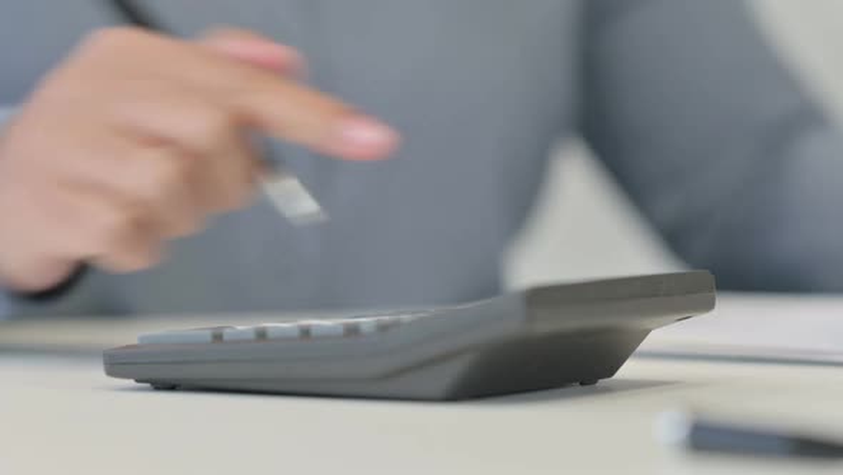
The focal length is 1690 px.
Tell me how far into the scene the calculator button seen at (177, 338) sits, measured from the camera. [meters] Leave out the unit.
0.517
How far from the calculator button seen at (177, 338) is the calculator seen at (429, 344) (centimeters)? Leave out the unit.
9.3
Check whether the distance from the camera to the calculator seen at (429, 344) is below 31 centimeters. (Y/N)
N
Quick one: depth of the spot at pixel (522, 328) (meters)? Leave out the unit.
0.447
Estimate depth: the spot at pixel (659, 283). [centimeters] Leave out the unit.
48.0
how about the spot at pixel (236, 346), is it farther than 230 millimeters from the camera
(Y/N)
Y
